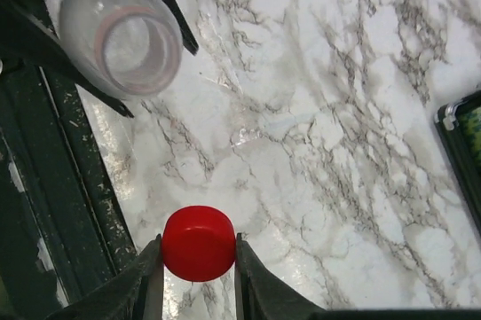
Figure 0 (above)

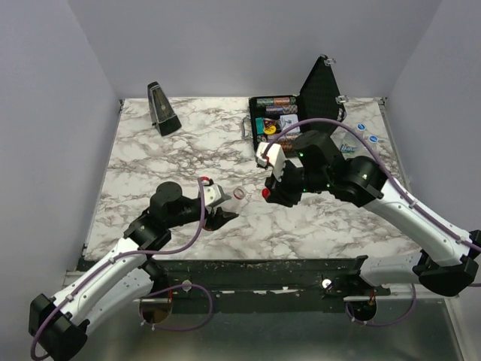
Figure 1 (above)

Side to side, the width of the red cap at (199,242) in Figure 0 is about 2.9cm.
